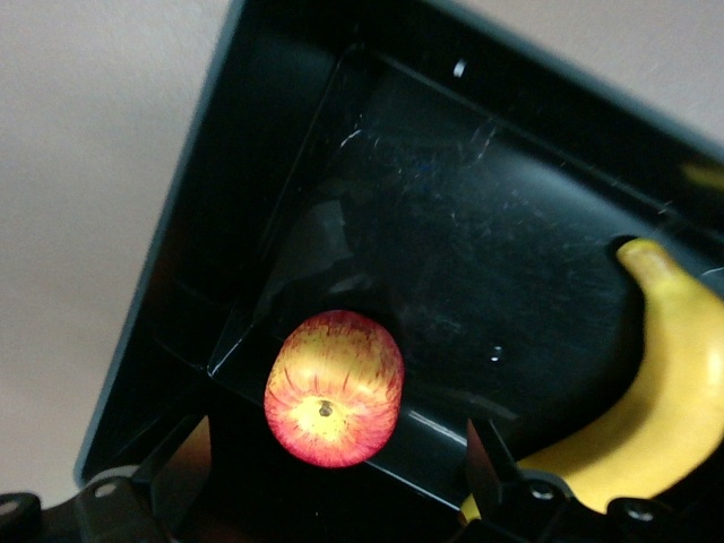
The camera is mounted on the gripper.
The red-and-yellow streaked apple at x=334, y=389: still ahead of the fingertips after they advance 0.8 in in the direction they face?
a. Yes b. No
a

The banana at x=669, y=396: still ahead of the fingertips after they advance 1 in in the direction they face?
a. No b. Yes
b

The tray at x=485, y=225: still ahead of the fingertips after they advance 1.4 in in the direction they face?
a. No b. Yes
b

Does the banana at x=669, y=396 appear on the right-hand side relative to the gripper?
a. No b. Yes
b

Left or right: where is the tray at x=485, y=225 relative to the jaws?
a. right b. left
a

